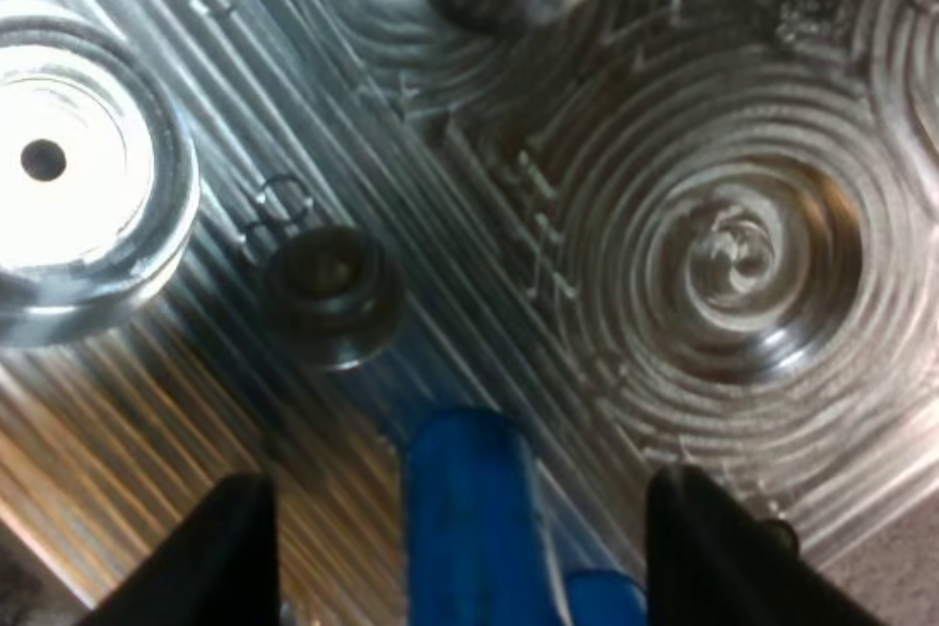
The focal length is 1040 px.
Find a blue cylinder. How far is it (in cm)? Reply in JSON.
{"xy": [469, 488], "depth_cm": 12.2}
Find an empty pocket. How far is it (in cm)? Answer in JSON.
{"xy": [732, 265], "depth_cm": 13.8}
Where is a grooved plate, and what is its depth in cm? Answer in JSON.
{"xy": [103, 421], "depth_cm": 13.1}
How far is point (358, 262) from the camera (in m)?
0.130
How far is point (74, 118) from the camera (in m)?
0.124
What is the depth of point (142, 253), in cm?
12.7
